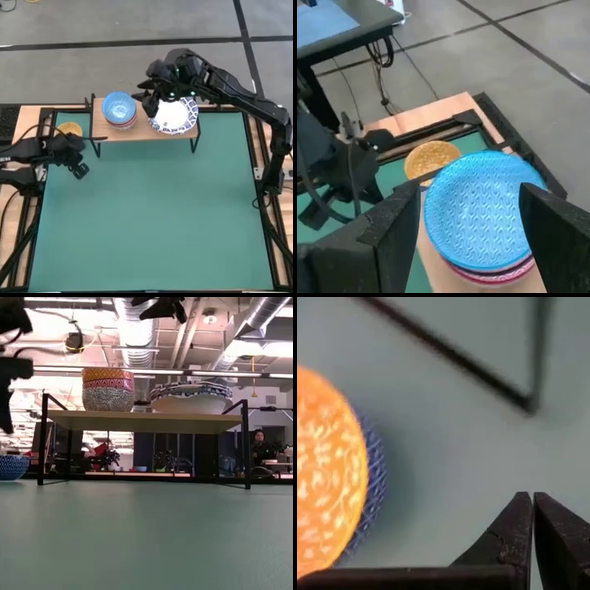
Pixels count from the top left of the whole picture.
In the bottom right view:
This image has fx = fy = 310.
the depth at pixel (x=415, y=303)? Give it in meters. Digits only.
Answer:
0.243
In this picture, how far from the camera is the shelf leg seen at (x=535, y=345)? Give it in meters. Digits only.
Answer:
0.210
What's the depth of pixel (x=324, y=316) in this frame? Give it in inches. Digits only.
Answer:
10.3
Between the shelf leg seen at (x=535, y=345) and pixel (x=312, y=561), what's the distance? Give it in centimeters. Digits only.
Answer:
19.7
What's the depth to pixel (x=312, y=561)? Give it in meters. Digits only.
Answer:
0.192
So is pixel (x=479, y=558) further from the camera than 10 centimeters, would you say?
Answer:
No.
